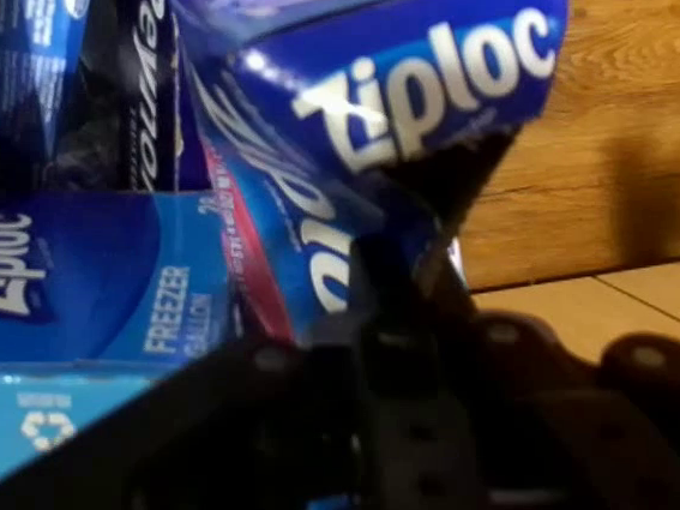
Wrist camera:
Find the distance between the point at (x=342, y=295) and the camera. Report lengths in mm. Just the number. 160
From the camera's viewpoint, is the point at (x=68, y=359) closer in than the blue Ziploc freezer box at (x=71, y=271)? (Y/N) Y.
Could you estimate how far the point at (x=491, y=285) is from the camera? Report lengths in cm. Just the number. 109.0
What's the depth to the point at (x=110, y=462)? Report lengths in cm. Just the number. 9.8
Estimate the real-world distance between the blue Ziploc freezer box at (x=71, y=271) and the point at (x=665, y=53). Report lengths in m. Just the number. 0.996
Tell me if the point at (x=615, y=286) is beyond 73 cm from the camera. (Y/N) Y.
